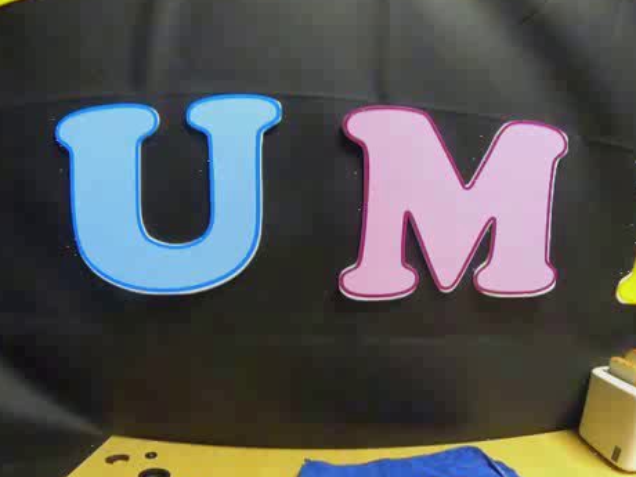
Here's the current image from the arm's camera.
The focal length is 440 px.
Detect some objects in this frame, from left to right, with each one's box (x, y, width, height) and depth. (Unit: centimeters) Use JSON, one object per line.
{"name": "blue letter U", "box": [55, 94, 226, 200], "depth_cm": 56.8}
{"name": "pink letter M", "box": [339, 106, 229, 194], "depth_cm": 58.7}

